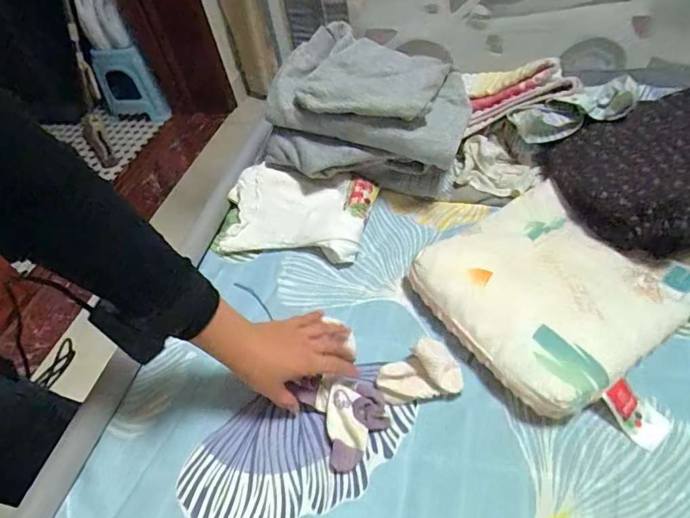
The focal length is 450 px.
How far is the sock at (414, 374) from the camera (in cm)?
51.6
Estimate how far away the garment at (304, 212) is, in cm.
67.2
